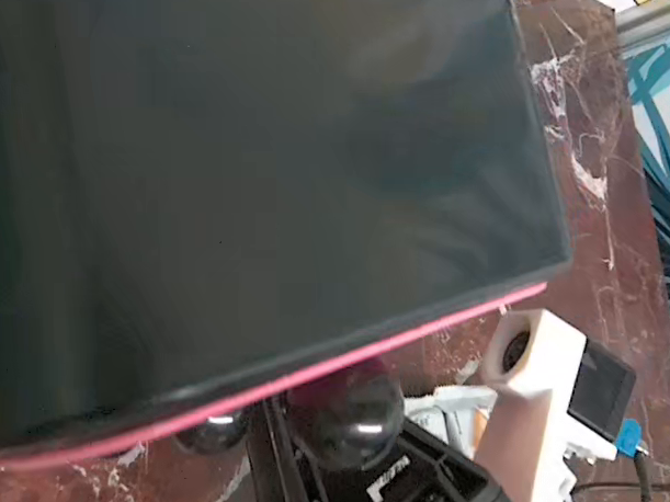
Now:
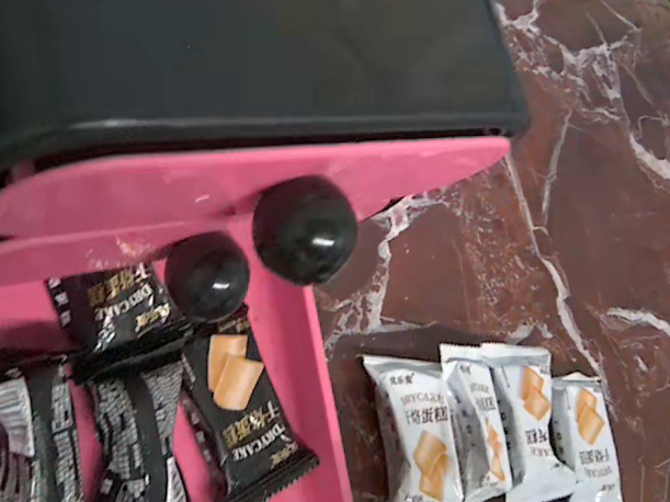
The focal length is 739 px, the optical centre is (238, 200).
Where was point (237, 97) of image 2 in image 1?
[310, 313]
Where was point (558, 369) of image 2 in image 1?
hidden
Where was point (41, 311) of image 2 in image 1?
out of view
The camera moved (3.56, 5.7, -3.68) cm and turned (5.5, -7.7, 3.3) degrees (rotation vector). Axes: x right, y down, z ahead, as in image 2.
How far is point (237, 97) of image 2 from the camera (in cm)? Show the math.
Match in image 1: (310, 313)
Lens distortion: small, but non-square pixels can throw off triangulation
Estimated depth ≈ 17.8 cm
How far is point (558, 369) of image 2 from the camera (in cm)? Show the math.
Match in image 1: hidden, so can't triangulate
Estimated depth ≈ 49.8 cm
